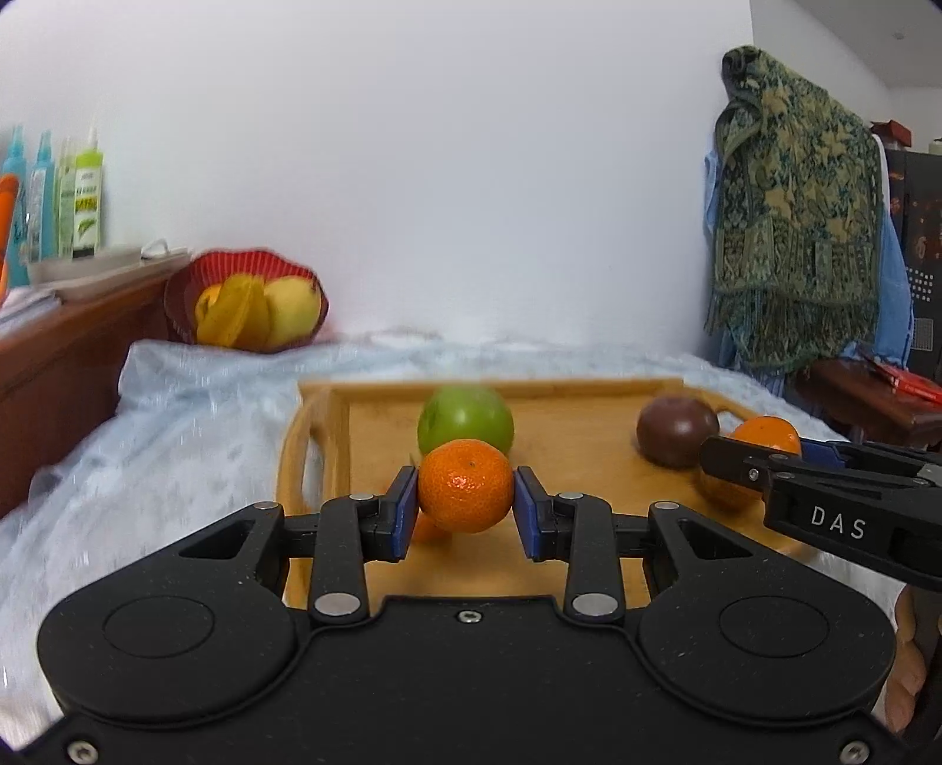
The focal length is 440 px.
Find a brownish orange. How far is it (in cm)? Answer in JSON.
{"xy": [465, 479], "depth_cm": 13.7}
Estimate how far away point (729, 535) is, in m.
0.079
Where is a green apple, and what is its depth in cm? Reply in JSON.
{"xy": [456, 410], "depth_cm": 25.2}
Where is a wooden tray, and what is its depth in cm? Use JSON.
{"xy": [574, 428], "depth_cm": 35.5}
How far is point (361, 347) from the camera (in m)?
0.562
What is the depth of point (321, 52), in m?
0.528
